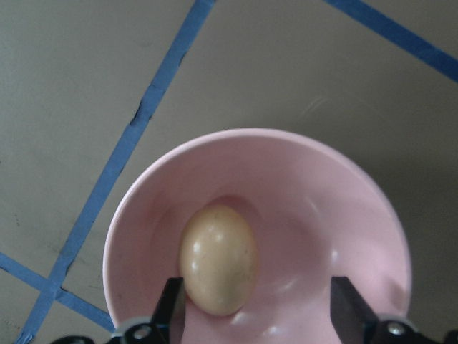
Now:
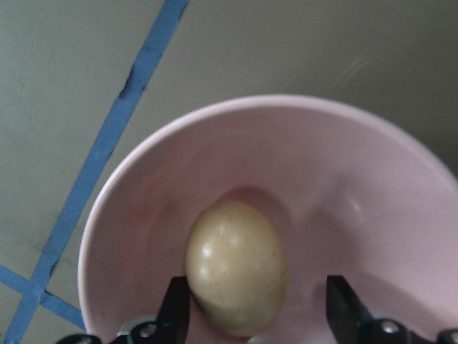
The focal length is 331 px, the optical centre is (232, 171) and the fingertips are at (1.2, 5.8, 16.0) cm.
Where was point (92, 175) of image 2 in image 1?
[105, 187]
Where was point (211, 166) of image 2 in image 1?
[203, 179]
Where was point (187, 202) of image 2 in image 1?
[183, 208]
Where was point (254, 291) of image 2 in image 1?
[232, 280]
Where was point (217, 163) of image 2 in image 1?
[207, 177]
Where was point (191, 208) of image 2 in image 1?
[185, 212]
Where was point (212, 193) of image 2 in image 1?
[202, 200]
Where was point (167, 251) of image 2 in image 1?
[167, 248]
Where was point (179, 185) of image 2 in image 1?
[177, 195]
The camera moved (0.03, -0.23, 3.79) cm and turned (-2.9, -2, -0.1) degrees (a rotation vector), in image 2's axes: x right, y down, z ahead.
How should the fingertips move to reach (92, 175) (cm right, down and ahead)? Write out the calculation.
In image 1: (105, 187)
Lens distortion: small
Without the rotation = (105, 187) rotated by (2.9, 2, 0.1) degrees = (118, 170)
Parallax in x = 118 − 92 = 26 px
Pixels from centre = 118 − 232 = -114 px
Depth = (focal length × move right − pixels from centre × move ahead) ÷ parallax = (331 × 0.03 − (-114) × 3.79) ÷ 26 = (9.93 − (-432.06)) ÷ 26 = 441.99 ÷ 26 = 17.0 cm
Right of the camera = (x − centre x) × depth ÷ focal length = (92 − 232) × 17.0 ÷ 331 = -7.2 cm
Down from the camera = (y − centre y) × depth ÷ focal length = (175 − 171) × 17.0 ÷ 331 = 0.2 cm
Offset = (right, down, depth) − fingertips = (-7.2, 0.2, 17.0) − (1.2, 5.8, 16.0) = (-8.4, -5.6, 1.0) cm
Between the fingers? no
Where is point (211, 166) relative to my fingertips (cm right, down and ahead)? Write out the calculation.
In image 1: (203, 179)
Lens distortion: small
Without the rotation = (203, 179) rotated by (2.9, 2, 0.1) degrees = (215, 162)
Parallax in x = 215 − 211 = 4 px, too small to triangulate
Depth by eye ≈ 14.2 cm
Right of the camera = (x − centre x) × depth ÷ focal length = (211 − 232) × 14.2 ÷ 331 = -0.9 cm
Down from the camera = (y − centre y) × depth ÷ focal length = (166 − 171) × 14.2 ÷ 331 = -0.2 cm
Offset = (right, down, depth) − fingertips = (-0.9, -0.2, 14.2) − (1.2, 5.8, 16.0) = (-2.1, -6.0, -1.8) cm
Between the fingers? no
